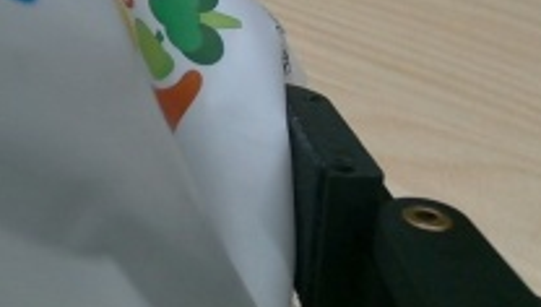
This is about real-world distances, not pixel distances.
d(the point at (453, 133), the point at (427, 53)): 4 centimeters
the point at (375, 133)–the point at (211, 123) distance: 15 centimeters
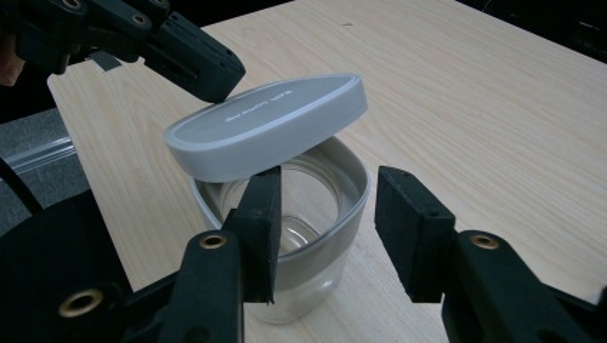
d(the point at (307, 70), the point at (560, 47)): 37 centimeters
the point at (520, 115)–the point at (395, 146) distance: 16 centimeters
